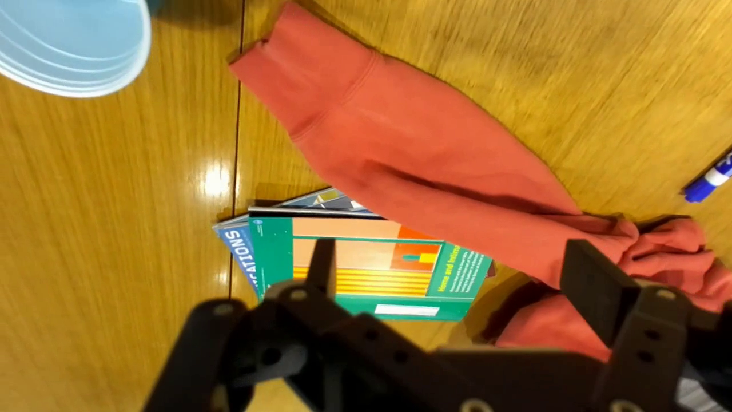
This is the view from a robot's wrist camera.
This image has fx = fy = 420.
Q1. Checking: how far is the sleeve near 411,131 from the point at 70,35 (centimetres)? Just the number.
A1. 24.8

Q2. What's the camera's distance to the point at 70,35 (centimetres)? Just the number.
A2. 22.1

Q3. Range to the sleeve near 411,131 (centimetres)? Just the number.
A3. 37.3

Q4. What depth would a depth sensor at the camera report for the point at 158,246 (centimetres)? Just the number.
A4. 47.3

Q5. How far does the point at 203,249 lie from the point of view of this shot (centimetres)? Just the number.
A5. 48.0

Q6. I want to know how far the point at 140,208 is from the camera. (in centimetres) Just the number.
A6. 43.2

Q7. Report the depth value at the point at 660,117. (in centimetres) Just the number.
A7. 39.2

